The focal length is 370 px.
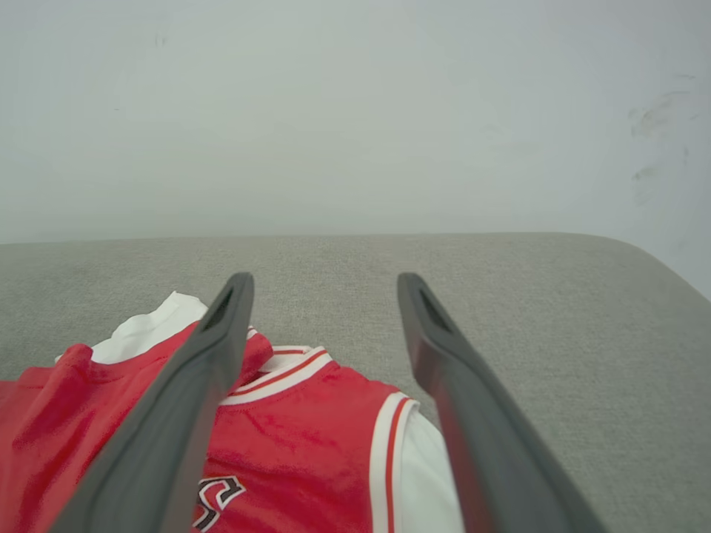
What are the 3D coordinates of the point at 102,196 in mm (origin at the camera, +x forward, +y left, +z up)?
(622, 470, 131)

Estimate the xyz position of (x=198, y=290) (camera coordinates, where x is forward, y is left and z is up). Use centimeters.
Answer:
(37.1, 16.8, -2.5)

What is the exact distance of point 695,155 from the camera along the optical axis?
1.968ft

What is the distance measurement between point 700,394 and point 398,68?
19.42 inches

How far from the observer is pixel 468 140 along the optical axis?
0.579 meters

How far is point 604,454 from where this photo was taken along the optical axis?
23.9 cm

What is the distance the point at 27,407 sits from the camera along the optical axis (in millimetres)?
231

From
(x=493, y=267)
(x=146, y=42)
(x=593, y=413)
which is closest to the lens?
(x=593, y=413)

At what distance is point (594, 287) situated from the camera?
38.5 cm

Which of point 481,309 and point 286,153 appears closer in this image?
point 481,309

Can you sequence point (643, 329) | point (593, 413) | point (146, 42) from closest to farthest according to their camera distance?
point (593, 413) → point (643, 329) → point (146, 42)

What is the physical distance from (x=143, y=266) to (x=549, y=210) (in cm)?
63.9

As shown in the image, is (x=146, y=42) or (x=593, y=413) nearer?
(x=593, y=413)

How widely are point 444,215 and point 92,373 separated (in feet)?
1.825

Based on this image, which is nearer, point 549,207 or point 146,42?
point 146,42

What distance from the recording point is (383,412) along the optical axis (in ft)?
0.727

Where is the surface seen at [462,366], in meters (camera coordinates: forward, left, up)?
(0.079, -0.023, -0.021)

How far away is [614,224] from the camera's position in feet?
2.170

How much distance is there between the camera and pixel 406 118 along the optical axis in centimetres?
56.0

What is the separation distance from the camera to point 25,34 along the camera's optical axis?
480 mm

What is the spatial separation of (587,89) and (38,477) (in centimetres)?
74.1

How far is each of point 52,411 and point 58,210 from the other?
0.607m

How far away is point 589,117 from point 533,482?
0.656 meters
